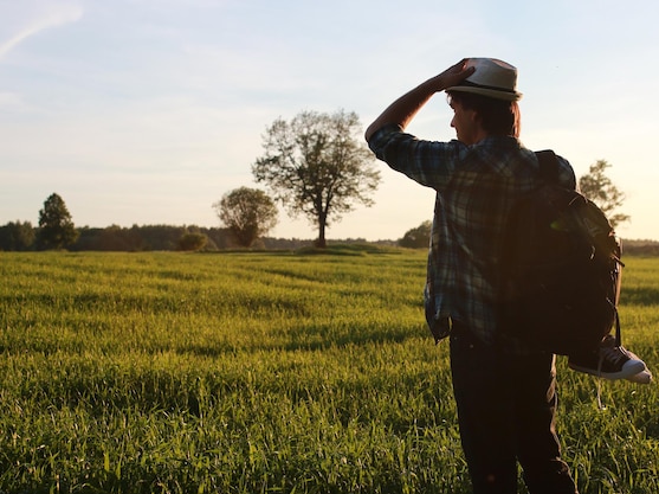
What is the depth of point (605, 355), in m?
2.770
